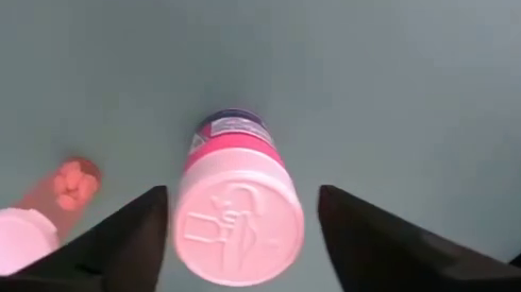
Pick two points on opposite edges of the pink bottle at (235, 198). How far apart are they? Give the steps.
Physical size ≈ 3.1 cm
Opposite edges: (179, 198), (297, 198)
Apparent size = 297 - 179 = 118 px
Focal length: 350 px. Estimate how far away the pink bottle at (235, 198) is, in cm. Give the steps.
Distance from the camera = focal length * physical size / apparent size = 350 * 3.1 / 118 = 9.2 cm
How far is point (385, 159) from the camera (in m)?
0.154
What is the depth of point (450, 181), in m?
0.155
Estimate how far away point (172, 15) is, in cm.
14.5
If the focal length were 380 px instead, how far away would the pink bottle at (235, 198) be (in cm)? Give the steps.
Distance from the camera = focal length * physical size / apparent size = 380 * 3.1 / 118 = 10.0 cm
